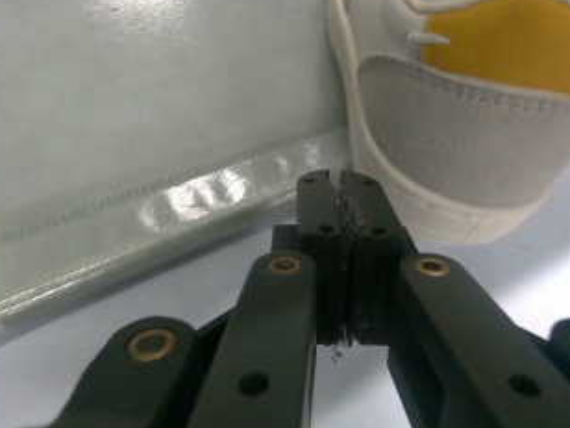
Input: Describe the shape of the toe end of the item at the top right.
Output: It has a broad, rounded end.
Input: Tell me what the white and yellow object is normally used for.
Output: It is a shoe, normally worn to cover and protect a foot.
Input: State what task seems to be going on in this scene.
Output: The gripper seems to be handling or approaching a shoe, though the exact task isn't clear.
Input: What depth would a depth sensor at the camera report for the glossy grey mat @ (147, 100)?
Output: It's about 14.9cm away.
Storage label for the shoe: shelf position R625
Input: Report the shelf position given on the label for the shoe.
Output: The shelf position for the shoe is R625.
Input: Kindly provide the distance between the glossy grey mat @ (147, 100) and the spot at (245, 215).
Output: ~5.7cm
